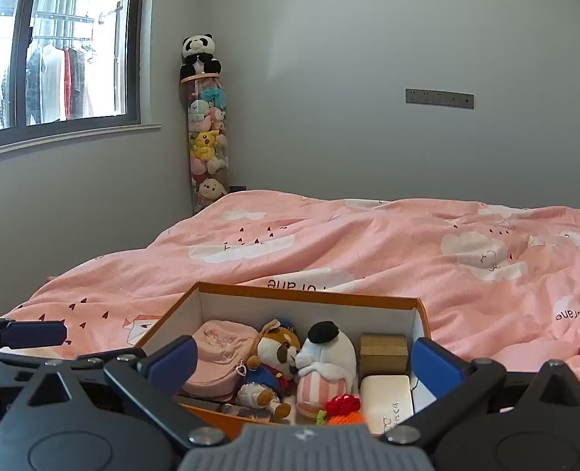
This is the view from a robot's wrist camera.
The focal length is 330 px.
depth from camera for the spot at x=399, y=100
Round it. 72 inches
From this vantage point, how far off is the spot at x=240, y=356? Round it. 15 inches
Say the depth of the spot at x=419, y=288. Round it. 20 inches
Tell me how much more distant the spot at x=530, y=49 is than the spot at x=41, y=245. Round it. 10 inches
